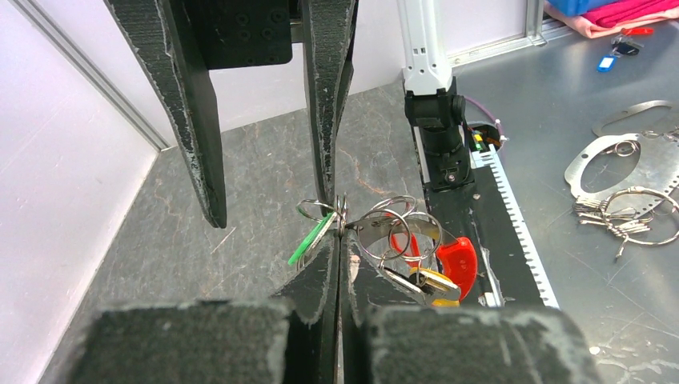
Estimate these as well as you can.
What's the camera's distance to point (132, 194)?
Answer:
About 34.7 inches from the camera.
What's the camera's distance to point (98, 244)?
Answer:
About 30.7 inches from the camera.
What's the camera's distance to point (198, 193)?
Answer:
About 4.7 inches from the camera.
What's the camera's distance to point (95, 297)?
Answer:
About 27.0 inches from the camera.
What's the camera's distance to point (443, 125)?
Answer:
About 21.2 inches from the camera.
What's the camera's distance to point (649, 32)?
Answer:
About 25.8 inches from the camera.
